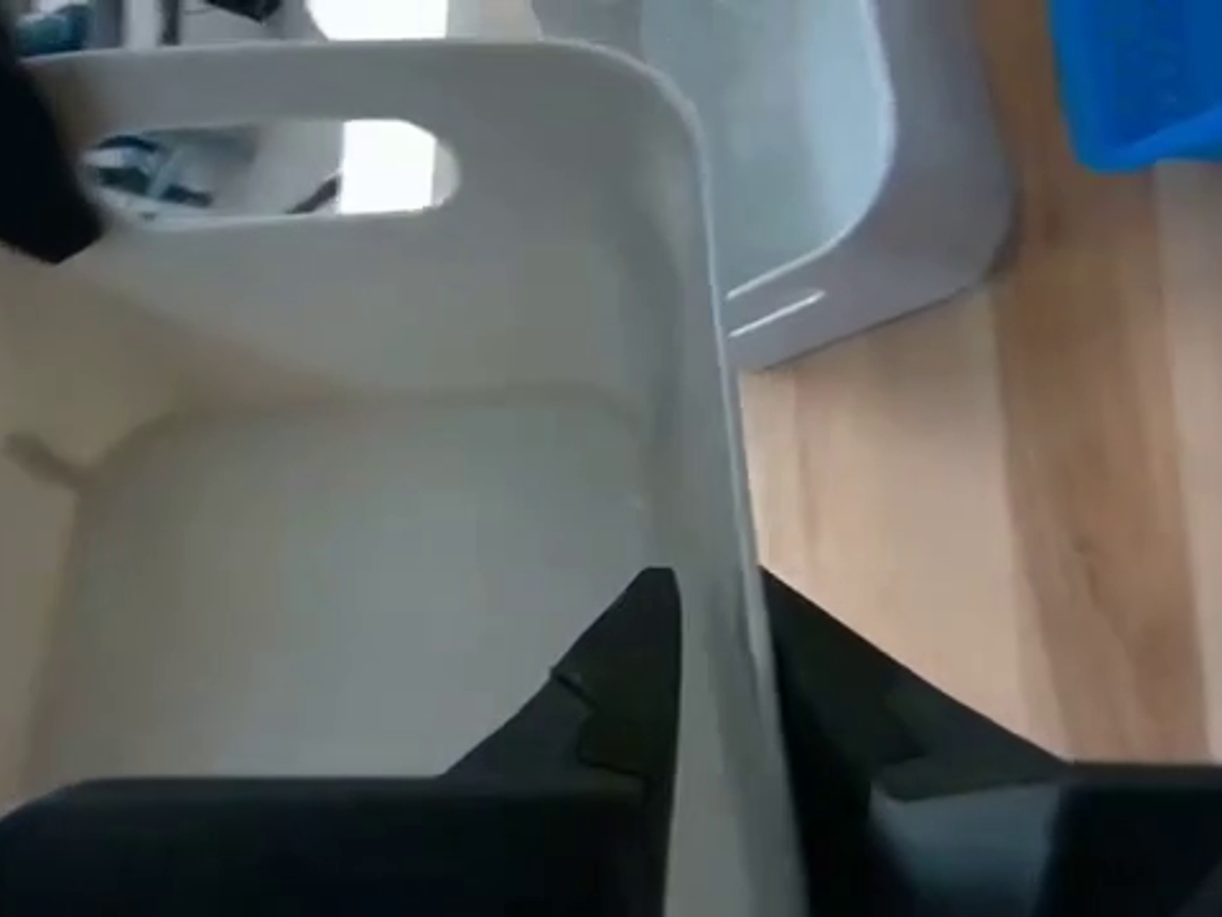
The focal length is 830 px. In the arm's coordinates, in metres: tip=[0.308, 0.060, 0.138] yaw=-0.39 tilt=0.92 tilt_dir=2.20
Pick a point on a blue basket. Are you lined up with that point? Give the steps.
Blue basket: pixel (1200, 77)
Where the gripper would land if it went straight down: (1115, 572)
Offset right in the picture ≈ 0.026 m
Offset up in the picture ≈ 0.119 m
Picture right, in the arm's axes = (cos(yaw), sin(yaw)) = (cos(-0.39), sin(-0.39)) = (0.925, -0.380)
Picture up, in the arm's axes = (-sin(yaw), cos(yaw)) = (0.380, 0.925)
Move = offset right · picture right + offset up · picture up = 0.026 · (0.925, -0.380) + 0.119 · (0.380, 0.925) = (0.069, 0.100) m
Goal = tip + move = (0.308, 0.060) + (0.069, 0.100) = (0.377, 0.160) m
Length of the move = √(0.069² + 0.100²) = 0.121 m
Lined up (within 0.02 m)? 0.121 ≥ 0.02, so no
